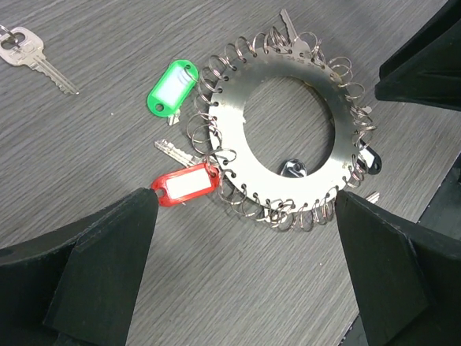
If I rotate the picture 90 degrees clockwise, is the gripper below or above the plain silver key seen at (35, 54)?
Below
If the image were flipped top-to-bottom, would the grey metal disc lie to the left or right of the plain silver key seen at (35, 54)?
Right
